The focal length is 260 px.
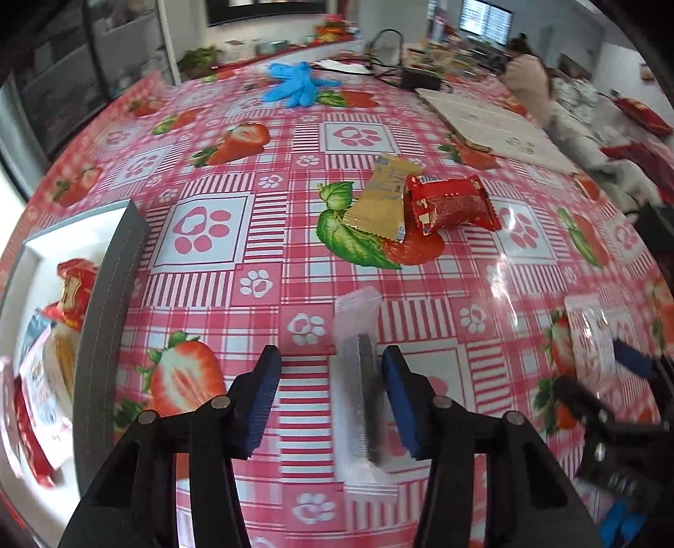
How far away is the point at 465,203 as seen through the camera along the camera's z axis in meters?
0.147

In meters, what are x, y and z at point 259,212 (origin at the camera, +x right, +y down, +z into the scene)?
(-0.050, -0.054, 0.173)

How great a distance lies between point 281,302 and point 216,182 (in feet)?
0.422

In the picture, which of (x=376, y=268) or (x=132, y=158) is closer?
(x=376, y=268)

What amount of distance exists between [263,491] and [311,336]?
0.085 metres

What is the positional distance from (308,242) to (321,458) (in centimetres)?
12.3

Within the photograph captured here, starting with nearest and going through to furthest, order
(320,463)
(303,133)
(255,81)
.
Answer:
1. (320,463)
2. (303,133)
3. (255,81)

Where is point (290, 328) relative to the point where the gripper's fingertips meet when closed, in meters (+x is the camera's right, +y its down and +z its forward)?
(-0.021, -0.014, 0.003)

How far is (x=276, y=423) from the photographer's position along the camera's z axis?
0.360 ft

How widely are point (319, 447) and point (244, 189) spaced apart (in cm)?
18.4

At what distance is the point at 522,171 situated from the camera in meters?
0.224

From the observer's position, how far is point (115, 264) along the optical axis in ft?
0.403

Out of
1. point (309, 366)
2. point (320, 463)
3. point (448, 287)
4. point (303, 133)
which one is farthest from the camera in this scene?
point (303, 133)

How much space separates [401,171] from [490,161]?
14.5 centimetres

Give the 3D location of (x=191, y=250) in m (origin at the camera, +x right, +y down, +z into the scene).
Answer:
(-0.094, -0.026, 0.157)

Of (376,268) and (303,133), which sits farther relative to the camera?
(303,133)

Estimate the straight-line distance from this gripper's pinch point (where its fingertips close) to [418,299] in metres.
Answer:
0.059

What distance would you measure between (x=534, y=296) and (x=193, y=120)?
43.1 centimetres

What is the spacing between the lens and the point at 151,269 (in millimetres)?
149

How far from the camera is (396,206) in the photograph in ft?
0.513

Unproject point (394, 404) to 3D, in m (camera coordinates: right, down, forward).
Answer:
(0.025, 0.045, 0.092)

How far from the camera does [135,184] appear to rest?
7.86 inches

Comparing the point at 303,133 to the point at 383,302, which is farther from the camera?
the point at 303,133

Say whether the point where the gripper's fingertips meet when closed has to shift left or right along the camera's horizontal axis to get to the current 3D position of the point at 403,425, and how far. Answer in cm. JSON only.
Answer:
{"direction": "right", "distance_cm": 2.5}

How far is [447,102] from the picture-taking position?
0.286 m

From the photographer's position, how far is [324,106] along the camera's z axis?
26.8 cm

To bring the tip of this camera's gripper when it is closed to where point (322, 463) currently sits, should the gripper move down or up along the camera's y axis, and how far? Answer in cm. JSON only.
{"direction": "down", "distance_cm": 4.7}
